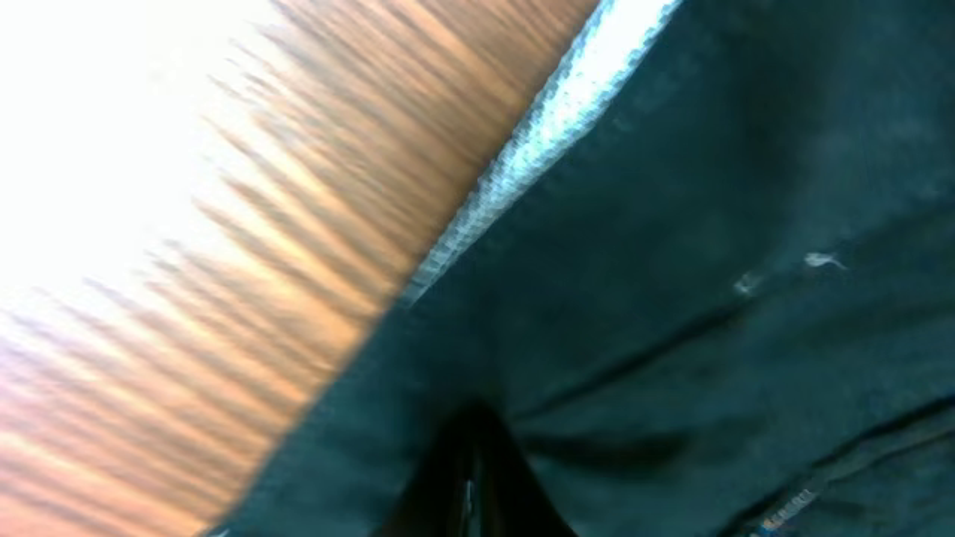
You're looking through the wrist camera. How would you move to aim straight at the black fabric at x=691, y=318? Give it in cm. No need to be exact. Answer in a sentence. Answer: The lateral and vertical move bringing the gripper in line with the black fabric at x=691, y=318 is 5 cm to the right and 2 cm up.
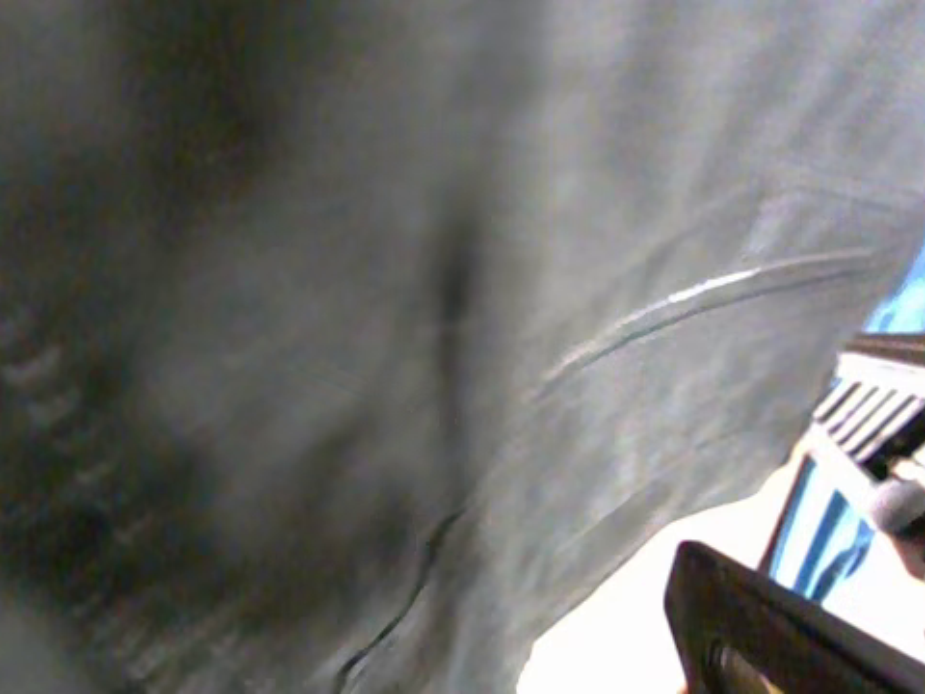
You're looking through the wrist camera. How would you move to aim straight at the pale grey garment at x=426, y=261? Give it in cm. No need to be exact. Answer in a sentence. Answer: The lateral and vertical move bringing the gripper in line with the pale grey garment at x=426, y=261 is 1 cm to the right and 3 cm up.
